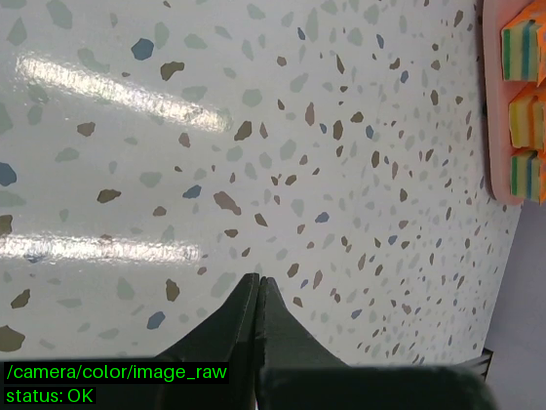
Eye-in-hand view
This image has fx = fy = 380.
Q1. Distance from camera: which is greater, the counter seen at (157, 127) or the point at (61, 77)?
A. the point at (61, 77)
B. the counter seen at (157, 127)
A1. B.

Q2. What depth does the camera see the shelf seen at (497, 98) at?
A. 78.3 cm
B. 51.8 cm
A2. B.

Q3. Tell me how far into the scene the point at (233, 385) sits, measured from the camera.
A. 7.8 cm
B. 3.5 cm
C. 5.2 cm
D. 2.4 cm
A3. C.

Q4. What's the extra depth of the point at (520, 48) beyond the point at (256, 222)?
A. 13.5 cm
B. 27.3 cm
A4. A.

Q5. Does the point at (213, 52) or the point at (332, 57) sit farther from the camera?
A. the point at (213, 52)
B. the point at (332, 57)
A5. B.

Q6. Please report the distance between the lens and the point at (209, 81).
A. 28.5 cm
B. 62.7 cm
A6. A.

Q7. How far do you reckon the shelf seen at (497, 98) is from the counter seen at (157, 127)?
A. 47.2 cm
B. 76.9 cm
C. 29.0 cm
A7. A.

